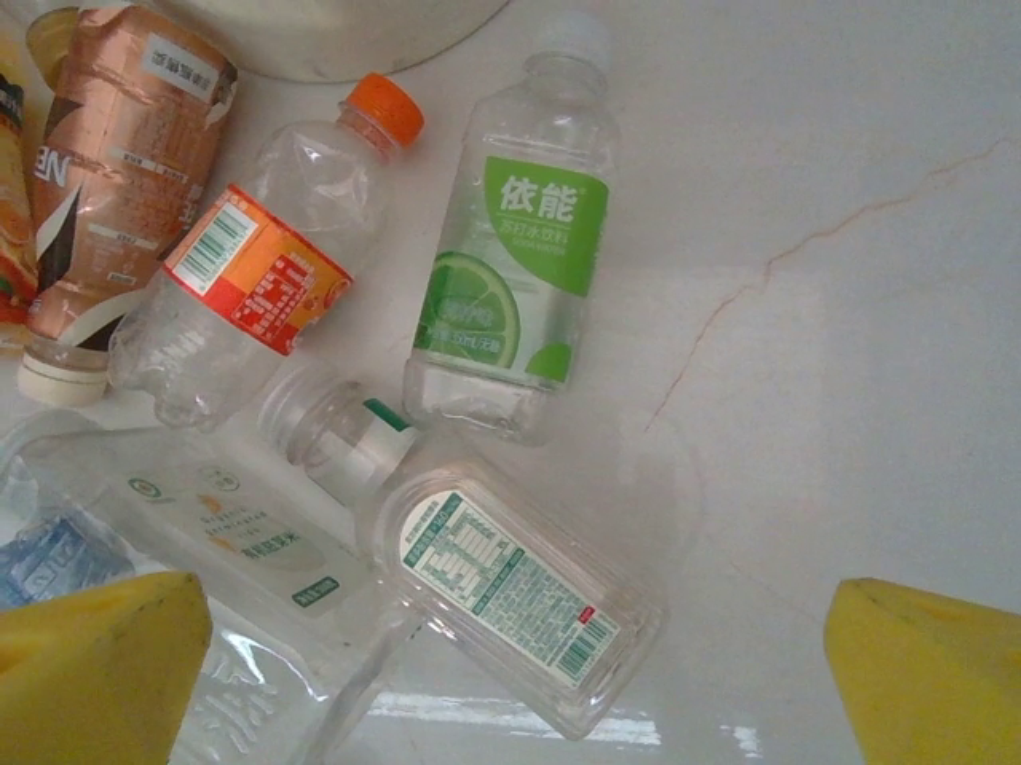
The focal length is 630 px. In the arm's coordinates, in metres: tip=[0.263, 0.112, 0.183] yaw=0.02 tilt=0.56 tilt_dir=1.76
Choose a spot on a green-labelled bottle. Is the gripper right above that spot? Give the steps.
Green-labelled bottle: pixel (511, 255)
Where the gripper would land: (551, 512)
Offset right in the picture ≈ -0.012 m
Offset up in the picture ≈ 0.087 m
Picture right, in the arm's axes = (cos(yaw), sin(yaw)) = (cos(0.02), sin(0.02)) = (1.000, 0.020)
Picture up, in the arm's axes = (-sin(yaw), cos(yaw)) = (-0.020, 1.000)
Move = offset right × picture right + offset up × picture up = -0.012 × (1.000, 0.020) + 0.087 × (-0.020, 1.000) = (-0.014, 0.087) m
Target = tip + move = (0.263, 0.112) + (-0.014, 0.087) = (0.249, 0.199) m
Length of the move = √((-0.014)² + 0.087²) = 0.088 m
Lined up (within 0.02 m)? 0.088 ≥ 0.02, so no
